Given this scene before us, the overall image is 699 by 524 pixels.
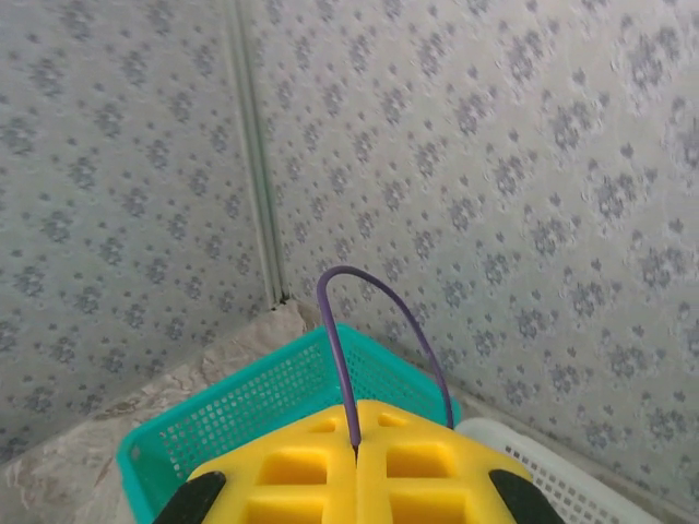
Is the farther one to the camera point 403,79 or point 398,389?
point 398,389

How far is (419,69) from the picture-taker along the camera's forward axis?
533 millimetres

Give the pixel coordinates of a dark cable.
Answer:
(341, 366)

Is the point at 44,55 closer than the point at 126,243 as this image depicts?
Yes

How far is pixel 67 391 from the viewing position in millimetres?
697

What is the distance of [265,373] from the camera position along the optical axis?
0.612 metres

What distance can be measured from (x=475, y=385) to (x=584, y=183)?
367 millimetres

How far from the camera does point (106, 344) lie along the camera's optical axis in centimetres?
72.4

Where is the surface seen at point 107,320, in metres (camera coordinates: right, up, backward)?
(-0.410, -0.097, -0.712)

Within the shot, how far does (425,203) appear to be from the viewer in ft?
2.000

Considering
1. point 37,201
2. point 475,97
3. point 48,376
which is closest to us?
point 475,97

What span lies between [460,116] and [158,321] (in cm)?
62.5

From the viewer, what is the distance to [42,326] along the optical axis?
0.640m

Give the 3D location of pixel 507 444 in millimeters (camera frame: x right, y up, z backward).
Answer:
(179, -209, -486)

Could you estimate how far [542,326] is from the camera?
1.832ft

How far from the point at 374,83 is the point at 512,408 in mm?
521

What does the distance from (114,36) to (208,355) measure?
531 mm

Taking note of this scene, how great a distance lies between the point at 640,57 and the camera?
1.247 feet
